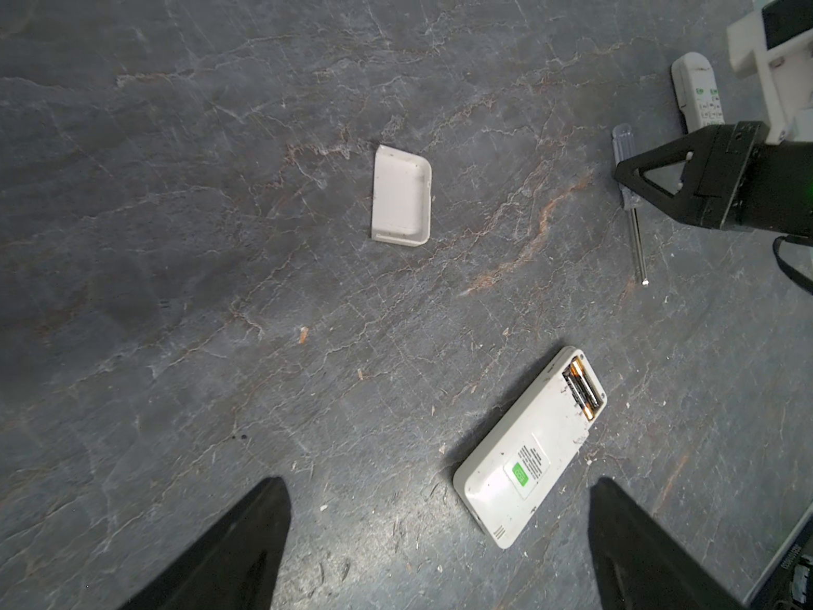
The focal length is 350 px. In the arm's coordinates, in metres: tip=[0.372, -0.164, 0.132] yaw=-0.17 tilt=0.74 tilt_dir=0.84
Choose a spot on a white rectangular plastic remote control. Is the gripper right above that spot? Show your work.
White rectangular plastic remote control: at (506, 477)
Going straight down, the gripper lands at: (339, 425)
Gap right in the picture ≈ 0.105 m
Gap up in the picture ≈ -0.037 m
Picture right, in the arm's axes = (cos(yaw), sin(yaw)) = (cos(-0.17), sin(-0.17)) = (0.986, -0.169)
Picture up, in the arm's axes = (-sin(yaw), cos(yaw)) = (0.169, 0.986)
Move = gap right × picture right + gap up × picture up = 0.105 × (0.986, -0.169) + (-0.037) × (0.169, 0.986) = (0.097, -0.054) m
Goal = tip + move = (0.372, -0.164) + (0.097, -0.054) = (0.469, -0.218) m
Length of the move = √(0.097² + (-0.054)²) = 0.111 m
Lined up (within 0.02 m)? 0.111 ≥ 0.02, so no
